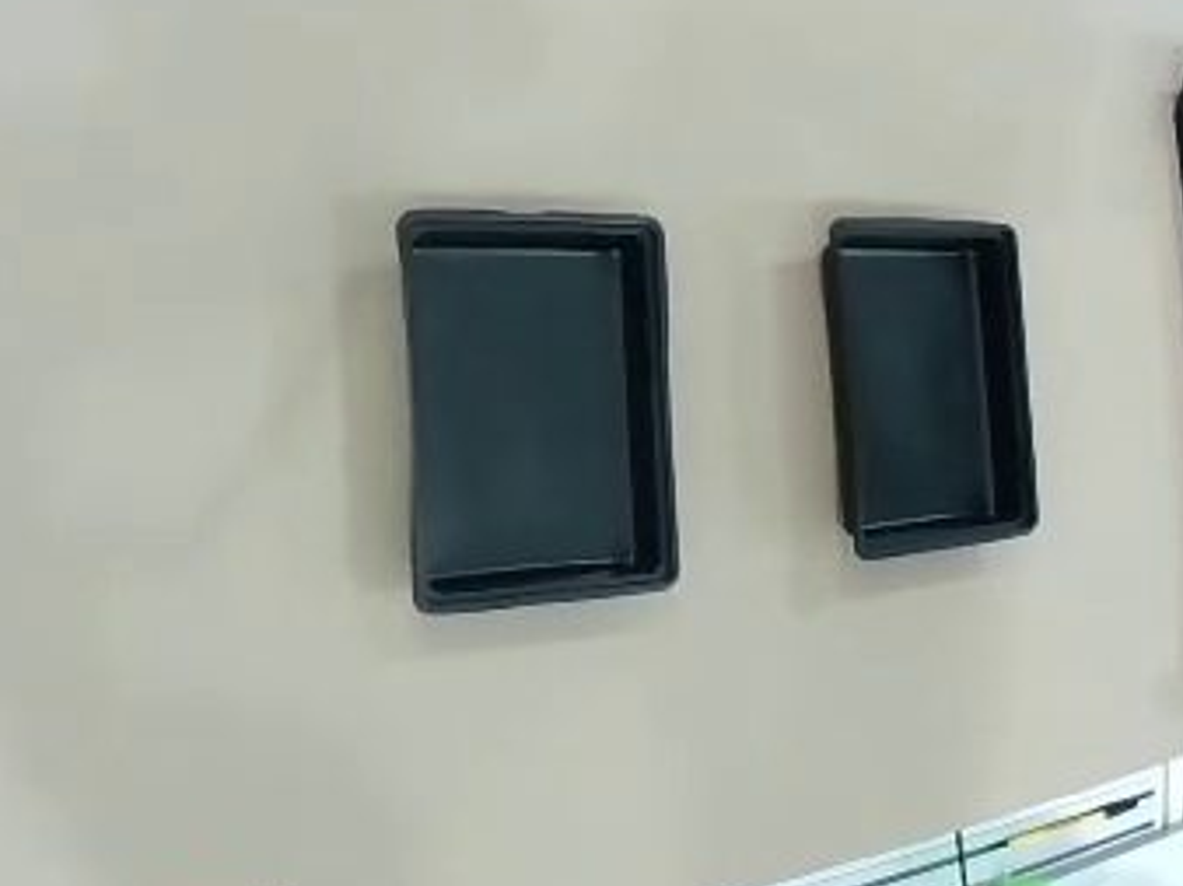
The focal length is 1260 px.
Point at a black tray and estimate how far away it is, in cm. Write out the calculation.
Location: (533, 313)
Edge pixels: (531, 214), (547, 598)
Apparent size = √((547 − 531)² + (598 − 214)²) = 384 px
Physical size ≈ 18.9 cm
Distance from the camera = focal length × physical size ÷ apparent size = 1260 × 18.9 ÷ 384 = 62.0 cm
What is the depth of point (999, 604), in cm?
77.4
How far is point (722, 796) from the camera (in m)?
0.696
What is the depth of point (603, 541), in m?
0.652
